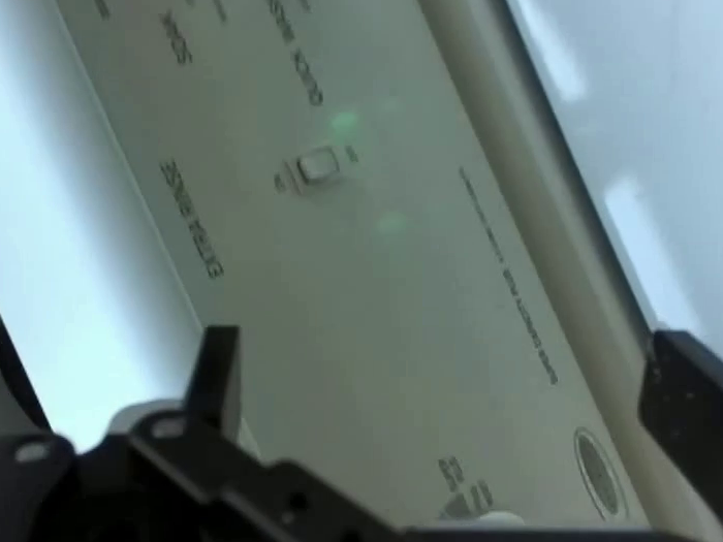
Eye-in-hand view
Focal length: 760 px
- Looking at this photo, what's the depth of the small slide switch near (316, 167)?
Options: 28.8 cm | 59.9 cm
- 28.8 cm
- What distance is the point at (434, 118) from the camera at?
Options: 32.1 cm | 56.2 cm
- 32.1 cm
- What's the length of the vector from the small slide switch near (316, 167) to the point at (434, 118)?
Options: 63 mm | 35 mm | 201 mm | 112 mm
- 63 mm
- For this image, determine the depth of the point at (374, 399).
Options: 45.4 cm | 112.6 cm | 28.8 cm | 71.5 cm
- 28.8 cm
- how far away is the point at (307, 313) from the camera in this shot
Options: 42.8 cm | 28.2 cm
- 28.2 cm
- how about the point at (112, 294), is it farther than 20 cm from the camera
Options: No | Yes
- Yes
